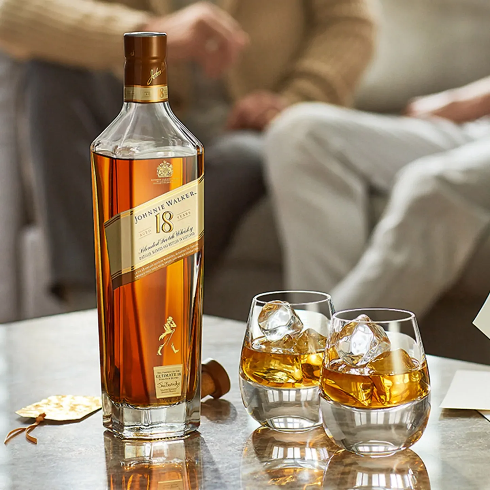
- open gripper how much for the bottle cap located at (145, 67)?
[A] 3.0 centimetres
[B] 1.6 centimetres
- [A] 3.0 centimetres
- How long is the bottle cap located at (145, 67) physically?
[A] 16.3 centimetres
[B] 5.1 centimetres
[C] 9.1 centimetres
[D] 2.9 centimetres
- [B] 5.1 centimetres
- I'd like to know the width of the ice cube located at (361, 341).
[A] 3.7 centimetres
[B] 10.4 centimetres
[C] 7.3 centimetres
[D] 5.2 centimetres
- [A] 3.7 centimetres
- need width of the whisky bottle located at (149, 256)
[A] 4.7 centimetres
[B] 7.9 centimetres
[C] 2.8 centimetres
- [B] 7.9 centimetres
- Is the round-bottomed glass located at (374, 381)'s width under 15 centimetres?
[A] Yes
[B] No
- [A] Yes
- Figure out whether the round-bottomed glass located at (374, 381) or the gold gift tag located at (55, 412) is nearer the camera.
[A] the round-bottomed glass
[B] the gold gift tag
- [A] the round-bottomed glass
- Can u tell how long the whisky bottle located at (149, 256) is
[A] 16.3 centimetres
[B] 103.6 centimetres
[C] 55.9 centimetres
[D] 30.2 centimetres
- [D] 30.2 centimetres
